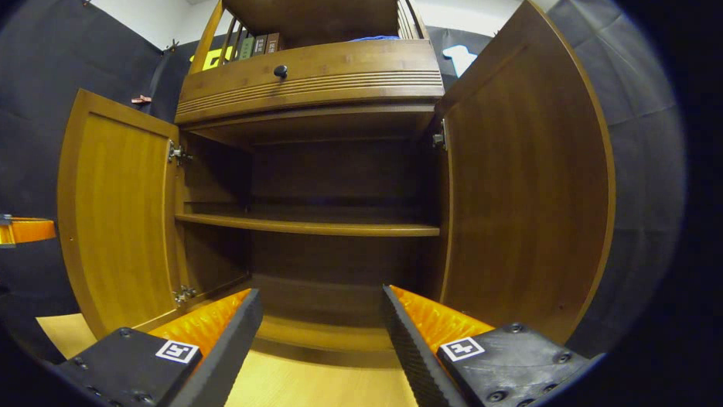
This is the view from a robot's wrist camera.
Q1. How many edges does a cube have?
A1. Twelve edges.

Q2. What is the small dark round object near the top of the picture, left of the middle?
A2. It is a knob on the front of the wooden furniture.

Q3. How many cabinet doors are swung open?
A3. Two doors.

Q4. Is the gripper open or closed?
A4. The gripper is open.

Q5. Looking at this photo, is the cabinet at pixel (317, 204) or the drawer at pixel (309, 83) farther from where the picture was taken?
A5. the cabinet

